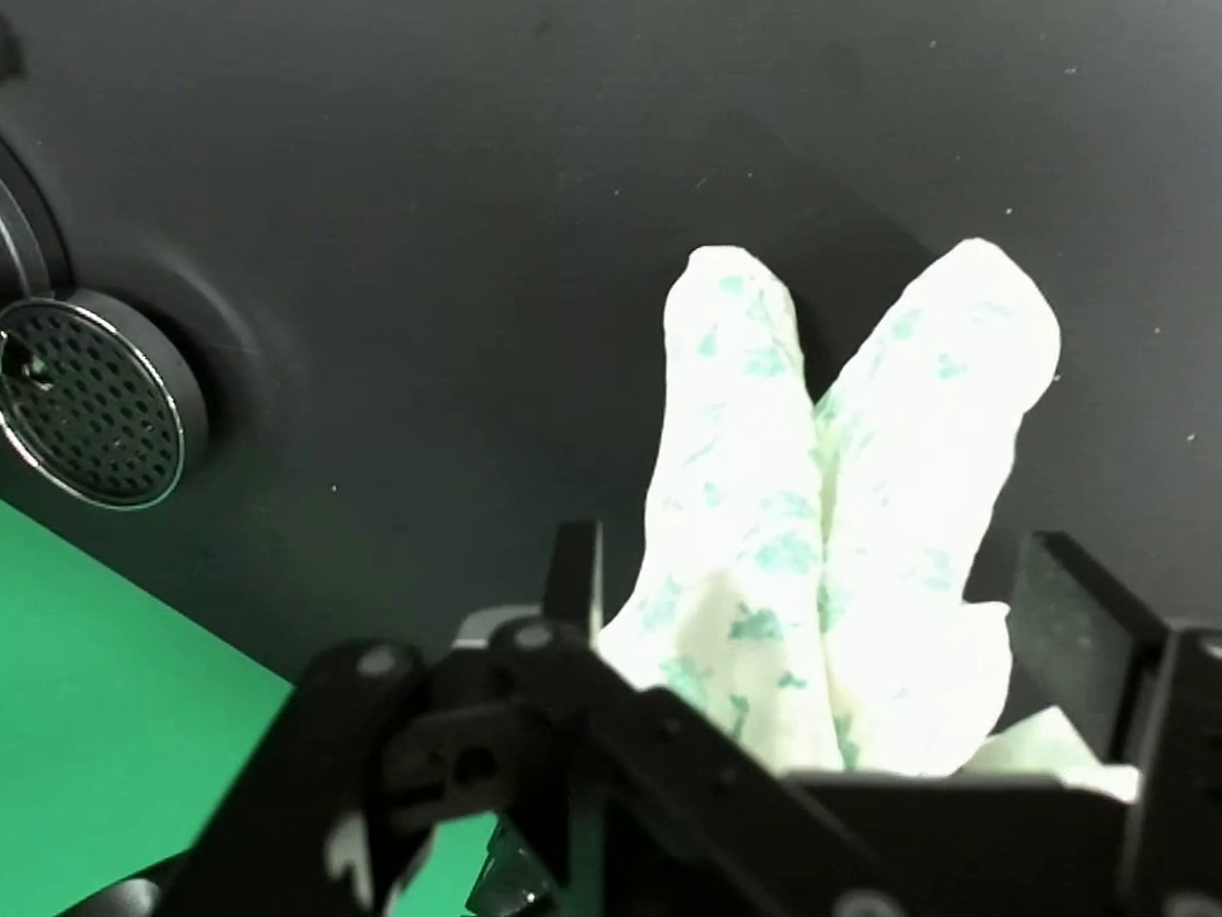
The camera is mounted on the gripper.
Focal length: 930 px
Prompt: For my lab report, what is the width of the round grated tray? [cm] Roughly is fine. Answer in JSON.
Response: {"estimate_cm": 9}

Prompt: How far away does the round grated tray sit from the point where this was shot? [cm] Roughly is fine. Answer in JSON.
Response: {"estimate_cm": 37}

